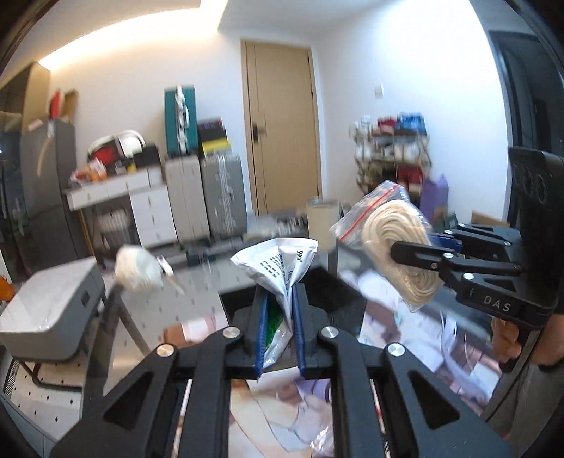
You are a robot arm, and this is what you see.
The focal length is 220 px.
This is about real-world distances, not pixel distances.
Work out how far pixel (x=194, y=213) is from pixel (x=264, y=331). about 177.5 cm
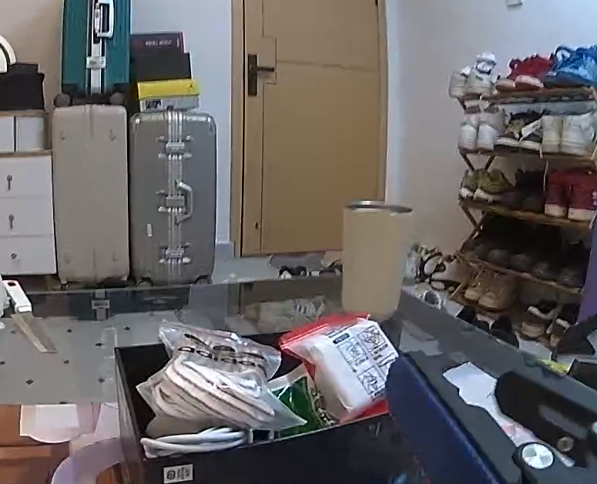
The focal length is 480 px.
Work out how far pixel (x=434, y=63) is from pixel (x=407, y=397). about 250.1 cm
